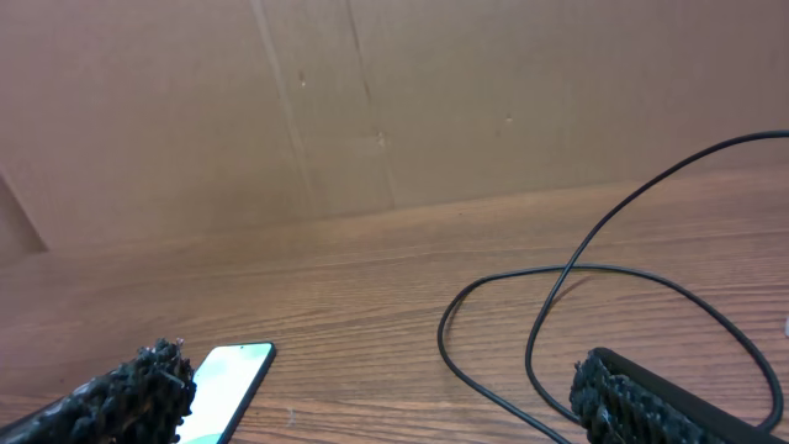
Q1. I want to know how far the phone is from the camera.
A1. ~38.3 cm

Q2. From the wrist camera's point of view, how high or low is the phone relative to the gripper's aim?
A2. 21.7 cm down

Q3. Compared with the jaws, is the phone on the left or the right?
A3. Left

